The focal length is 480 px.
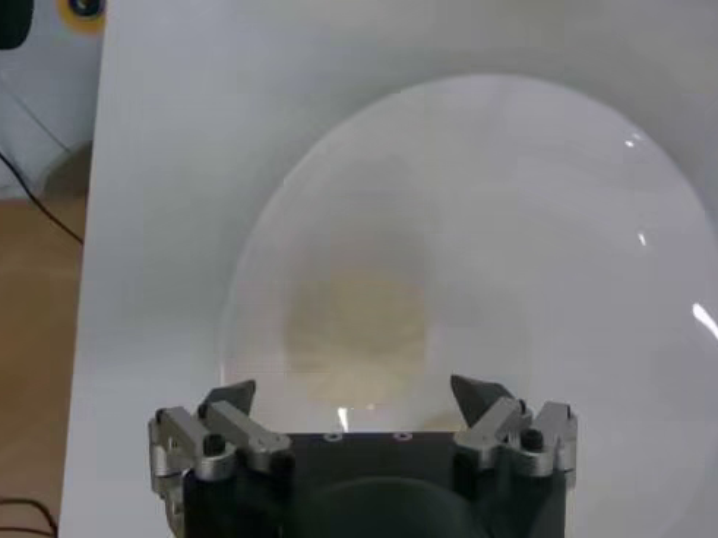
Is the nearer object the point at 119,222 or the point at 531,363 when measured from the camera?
the point at 119,222

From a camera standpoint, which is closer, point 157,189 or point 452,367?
point 157,189

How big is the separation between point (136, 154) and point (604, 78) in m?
0.292

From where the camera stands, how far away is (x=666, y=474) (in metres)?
0.332

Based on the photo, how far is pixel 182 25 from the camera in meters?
0.260

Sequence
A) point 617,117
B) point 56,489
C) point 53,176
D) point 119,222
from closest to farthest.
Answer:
point 119,222
point 617,117
point 53,176
point 56,489

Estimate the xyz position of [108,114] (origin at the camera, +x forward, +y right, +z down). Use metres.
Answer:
(0.255, -0.136, -0.084)

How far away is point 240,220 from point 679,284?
0.277 m

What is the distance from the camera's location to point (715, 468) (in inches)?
13.81

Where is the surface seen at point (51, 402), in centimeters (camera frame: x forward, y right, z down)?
(94.2, -62.9, 27.4)

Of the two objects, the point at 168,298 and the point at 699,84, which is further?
the point at 699,84

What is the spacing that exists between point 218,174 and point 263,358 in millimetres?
107

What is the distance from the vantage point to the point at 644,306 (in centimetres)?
31.8

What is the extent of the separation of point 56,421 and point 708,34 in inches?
45.31

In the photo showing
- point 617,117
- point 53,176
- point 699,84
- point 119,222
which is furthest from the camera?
point 53,176

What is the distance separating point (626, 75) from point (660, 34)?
0.119 feet

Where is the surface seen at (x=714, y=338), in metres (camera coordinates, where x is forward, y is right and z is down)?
(0.322, 0.230, 0.045)

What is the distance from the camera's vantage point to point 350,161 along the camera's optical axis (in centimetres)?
26.6

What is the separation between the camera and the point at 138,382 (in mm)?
264

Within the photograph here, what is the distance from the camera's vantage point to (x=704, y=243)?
31.0 cm

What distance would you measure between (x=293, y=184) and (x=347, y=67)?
80mm

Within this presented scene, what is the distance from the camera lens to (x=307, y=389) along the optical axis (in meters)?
0.277

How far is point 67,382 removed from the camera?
94.8 cm
